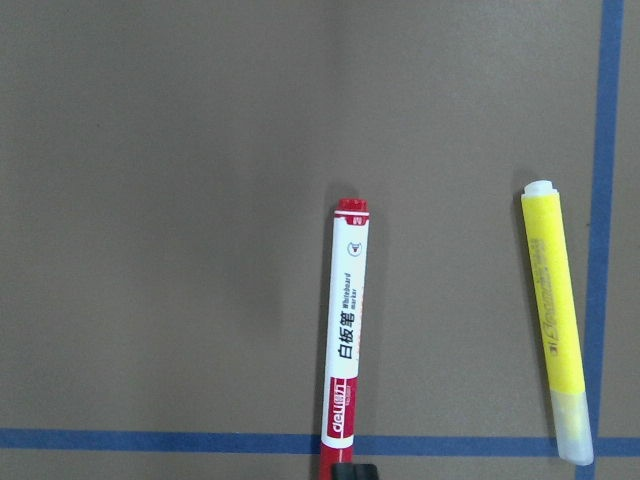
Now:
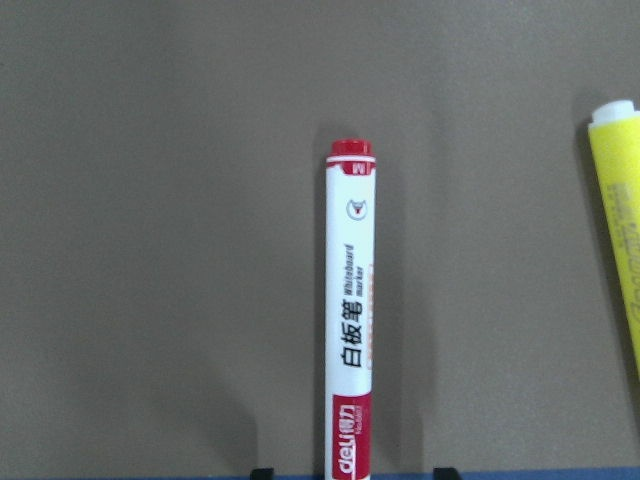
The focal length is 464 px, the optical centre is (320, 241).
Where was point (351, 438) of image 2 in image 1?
[342, 408]
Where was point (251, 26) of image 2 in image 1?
[284, 109]
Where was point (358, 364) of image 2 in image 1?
[349, 356]
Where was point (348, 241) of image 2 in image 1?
[347, 271]
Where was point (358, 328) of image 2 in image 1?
[351, 331]
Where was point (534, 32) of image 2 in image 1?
[487, 125]
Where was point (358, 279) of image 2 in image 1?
[353, 297]
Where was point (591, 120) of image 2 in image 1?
[523, 192]
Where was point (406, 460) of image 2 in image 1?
[379, 426]
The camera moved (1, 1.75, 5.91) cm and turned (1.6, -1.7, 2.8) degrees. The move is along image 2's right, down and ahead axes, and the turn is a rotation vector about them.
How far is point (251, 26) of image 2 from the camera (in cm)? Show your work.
Same point in image 1: (284, 109)
Lens distortion: small
With the camera's turn undone = (284, 109) rotated by (-1.6, 1.7, -2.8) degrees = (292, 125)
Disparity in y = 125 − 26 = 99 px
Pixels from centre = 125 − 241 = -116 px
Depth = (focal length × move down − pixels from centre × move ahead) / disparity = (464 × 1.75 − (-116) × 5.91) / 99 = (812 − (-685.56)) / 99 = 1497.56 / 99 = 15.1 cm
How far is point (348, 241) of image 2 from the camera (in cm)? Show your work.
Same point in image 1: (347, 271)
Lens distortion: small
With the camera's turn undone = (347, 271) rotated by (-1.6, 1.7, -2.8) degrees = (363, 282)
Disparity in y = 282 − 241 = 41 px
Pixels from centre = 282 − 241 = 41 px
Depth = (focal length × move down − pixels from centre × move ahead) / disparity = (464 × 1.75 − 41 × 5.91) / 41 = (812 − 242.31) / 41 = 569.69 / 41 = 13.9 cm
